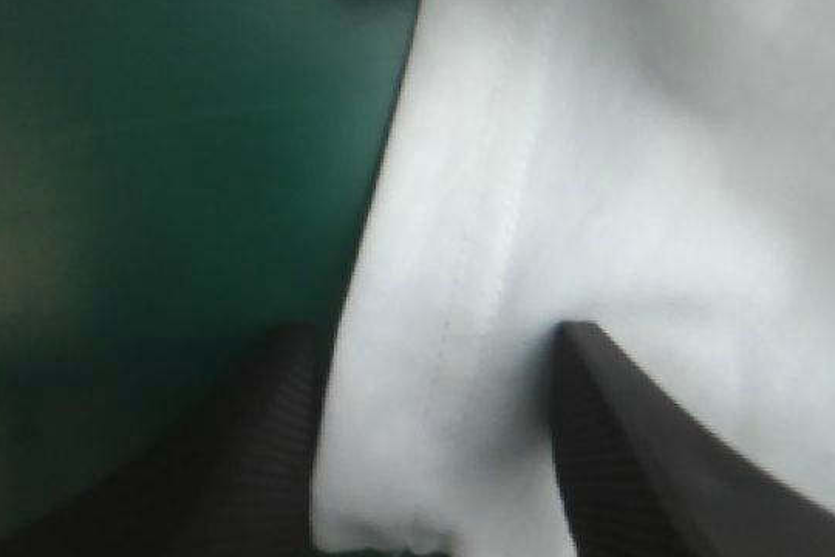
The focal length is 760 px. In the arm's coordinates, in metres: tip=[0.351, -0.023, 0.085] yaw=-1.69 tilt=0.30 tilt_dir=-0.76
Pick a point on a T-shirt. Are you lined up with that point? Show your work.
T-shirt: pixel (455, 308)
Where the gripper would land: (442, 376)
Gap right in the image: about 0.002 m
Gap up in the image: about 0.012 m
Image right, in the arm's axes = (cos(yaw), sin(yaw)) = (cos(-1.69), sin(-1.69)) = (-0.119, -0.993)
Image up, in the arm's axes = (-sin(yaw), cos(yaw)) = (0.993, -0.119)
Move = gap right * image right + gap up * image up = 0.002 * (-0.119, -0.993) + 0.012 * (0.993, -0.119) = (0.012, -0.003) m
Target = tip + move = (0.351, -0.023) + (0.012, -0.003) = (0.363, -0.026) m
Distance to move = sqrt(0.012^2 + (-0.003)^2) = 0.012 m
Lined up (within 0.02 m)? 0.012 < 0.02, so yes
